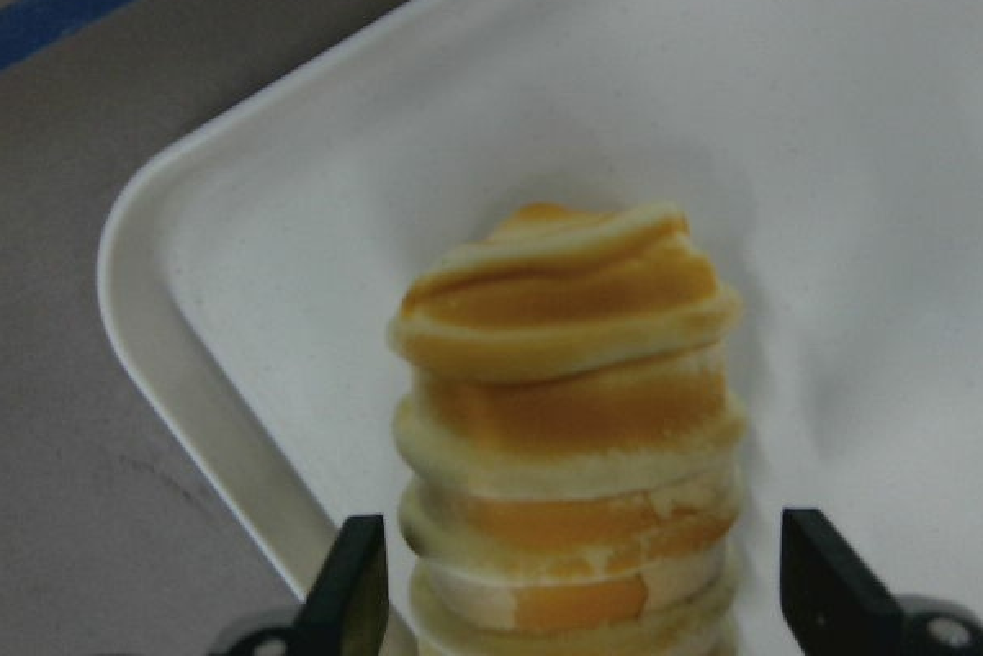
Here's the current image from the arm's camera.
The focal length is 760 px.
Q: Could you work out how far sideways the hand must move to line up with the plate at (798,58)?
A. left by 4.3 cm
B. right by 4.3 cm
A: B.
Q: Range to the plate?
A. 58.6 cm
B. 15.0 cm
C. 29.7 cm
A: B.
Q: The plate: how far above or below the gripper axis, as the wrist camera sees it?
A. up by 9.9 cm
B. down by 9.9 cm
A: A.
